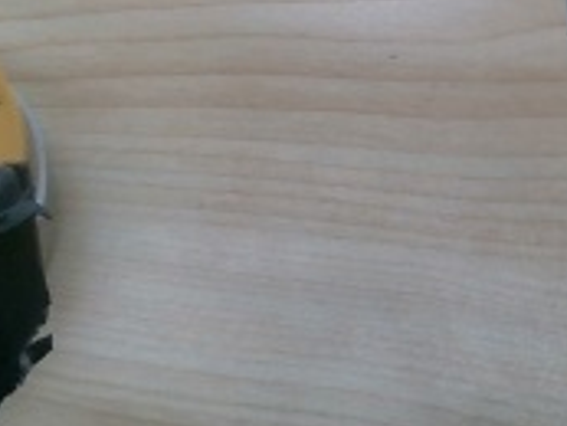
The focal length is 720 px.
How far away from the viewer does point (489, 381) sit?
0.137 m
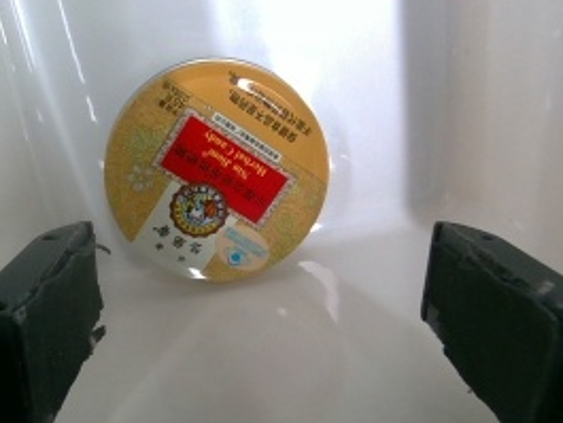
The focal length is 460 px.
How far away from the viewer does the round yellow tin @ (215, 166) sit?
0.139 m
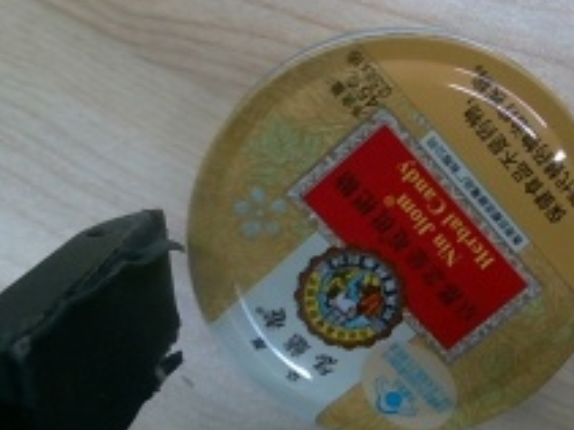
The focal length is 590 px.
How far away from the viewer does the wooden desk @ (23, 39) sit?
0.118 m
